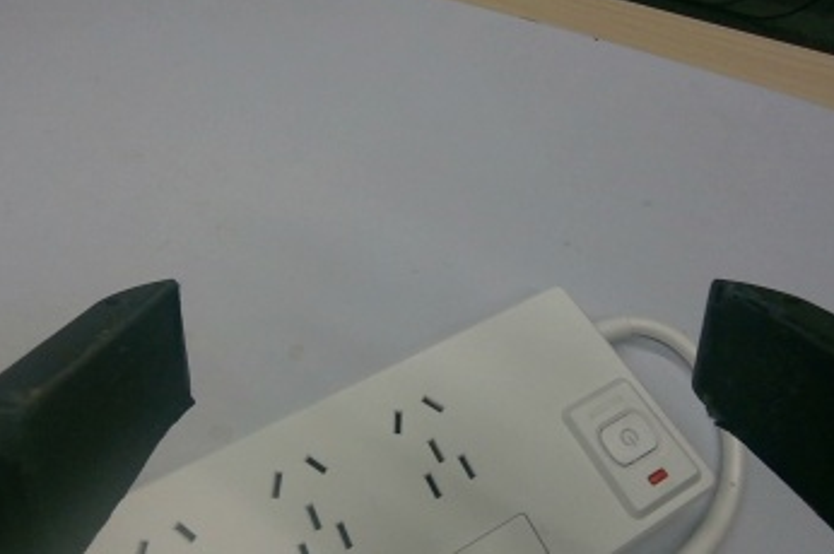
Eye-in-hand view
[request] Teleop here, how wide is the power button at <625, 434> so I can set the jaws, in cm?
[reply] Close to 1.7 cm.
